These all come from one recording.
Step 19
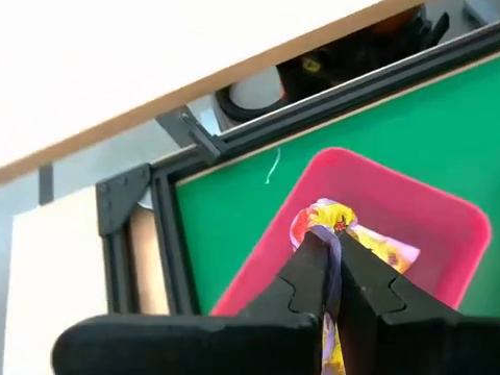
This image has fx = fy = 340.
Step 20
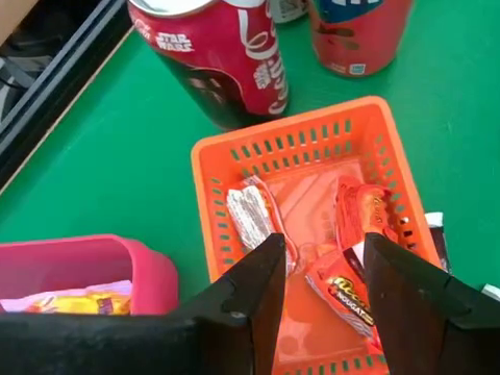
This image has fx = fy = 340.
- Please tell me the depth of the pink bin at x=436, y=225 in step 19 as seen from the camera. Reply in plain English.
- Its depth is about 23.9 centimetres.
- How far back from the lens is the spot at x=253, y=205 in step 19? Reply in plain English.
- 32.5 centimetres or so.
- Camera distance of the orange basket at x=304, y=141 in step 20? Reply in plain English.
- The depth is 20.9 centimetres.
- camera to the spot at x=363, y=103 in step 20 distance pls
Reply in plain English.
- Roughly 18.0 centimetres.
